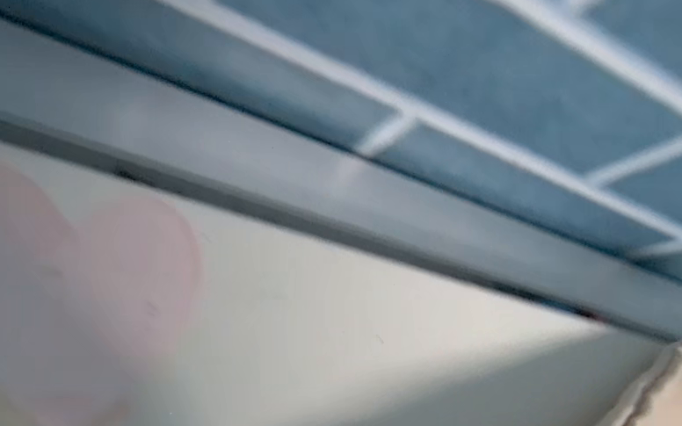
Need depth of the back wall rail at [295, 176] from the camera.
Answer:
154 millimeters.
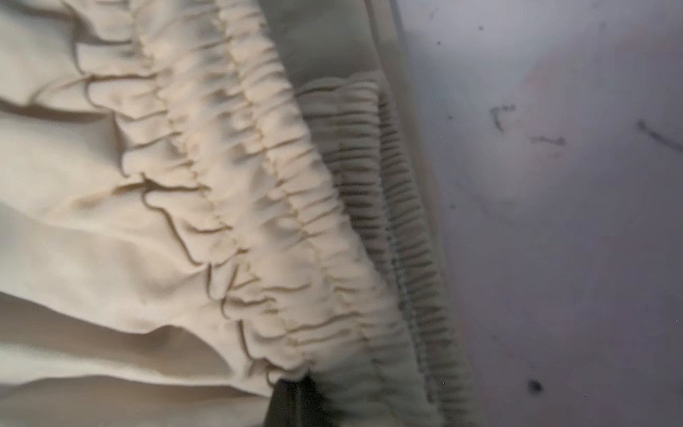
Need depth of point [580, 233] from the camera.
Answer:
92 millimeters.
